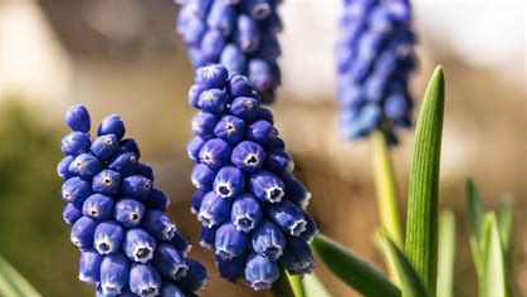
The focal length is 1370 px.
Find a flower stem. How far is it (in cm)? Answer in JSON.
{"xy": [386, 194], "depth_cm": 32.3}
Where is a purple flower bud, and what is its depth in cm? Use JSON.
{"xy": [115, 273], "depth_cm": 22.5}
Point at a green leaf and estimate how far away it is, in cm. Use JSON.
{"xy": [20, 293], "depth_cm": 29.1}
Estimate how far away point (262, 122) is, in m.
0.233
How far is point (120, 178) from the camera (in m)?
0.225
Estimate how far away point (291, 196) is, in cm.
23.8
